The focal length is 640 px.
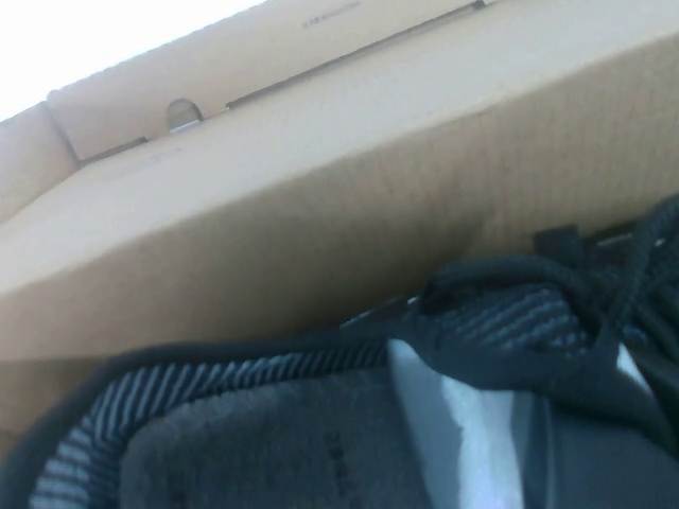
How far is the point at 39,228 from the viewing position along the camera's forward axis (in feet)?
0.699

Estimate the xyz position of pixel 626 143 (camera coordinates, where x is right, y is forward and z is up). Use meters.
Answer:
(0.079, 0.172, 0.032)

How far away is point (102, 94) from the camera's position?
0.344 m

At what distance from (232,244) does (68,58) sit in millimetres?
240

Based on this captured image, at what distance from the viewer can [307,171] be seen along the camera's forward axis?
159mm

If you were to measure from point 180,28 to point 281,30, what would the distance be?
5.7cm

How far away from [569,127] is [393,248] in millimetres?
57

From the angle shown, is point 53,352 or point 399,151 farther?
point 53,352

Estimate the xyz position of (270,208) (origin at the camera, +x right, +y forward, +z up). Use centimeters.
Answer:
(-1.6, 16.5, 1.4)

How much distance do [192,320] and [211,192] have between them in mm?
47

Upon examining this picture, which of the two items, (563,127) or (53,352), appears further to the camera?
(53,352)

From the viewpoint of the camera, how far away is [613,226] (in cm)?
20.0

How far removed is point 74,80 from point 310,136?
0.221m

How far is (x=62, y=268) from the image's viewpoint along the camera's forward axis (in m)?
0.169

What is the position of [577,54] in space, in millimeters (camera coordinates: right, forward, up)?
(60, 156, 50)

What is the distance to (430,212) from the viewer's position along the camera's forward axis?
178 millimetres

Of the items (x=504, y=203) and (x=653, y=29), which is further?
(x=504, y=203)

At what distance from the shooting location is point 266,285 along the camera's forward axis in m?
0.191

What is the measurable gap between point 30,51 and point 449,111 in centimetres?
28.9

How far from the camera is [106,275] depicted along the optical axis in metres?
0.173

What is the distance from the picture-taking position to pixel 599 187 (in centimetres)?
18.4
